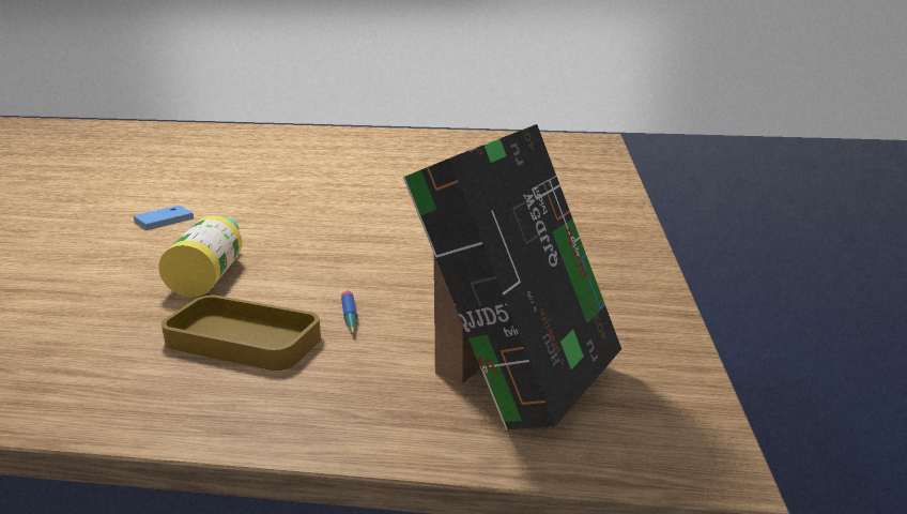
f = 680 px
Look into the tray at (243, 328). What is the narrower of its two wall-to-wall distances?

2.7 inches

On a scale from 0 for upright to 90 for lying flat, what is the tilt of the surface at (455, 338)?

0 deg

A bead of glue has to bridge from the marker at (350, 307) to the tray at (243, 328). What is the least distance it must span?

1.1 inches

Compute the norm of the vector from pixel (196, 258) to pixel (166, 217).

10.8 inches

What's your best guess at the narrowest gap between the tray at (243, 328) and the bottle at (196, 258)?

1.5 inches

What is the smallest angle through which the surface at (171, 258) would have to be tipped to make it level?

90 deg

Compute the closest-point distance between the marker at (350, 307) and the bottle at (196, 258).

5.7 inches

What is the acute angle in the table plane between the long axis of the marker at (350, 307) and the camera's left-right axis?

78 deg

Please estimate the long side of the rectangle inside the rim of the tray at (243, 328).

5.5 inches

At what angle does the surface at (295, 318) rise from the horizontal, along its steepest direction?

90 deg

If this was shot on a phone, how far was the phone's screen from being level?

67 deg

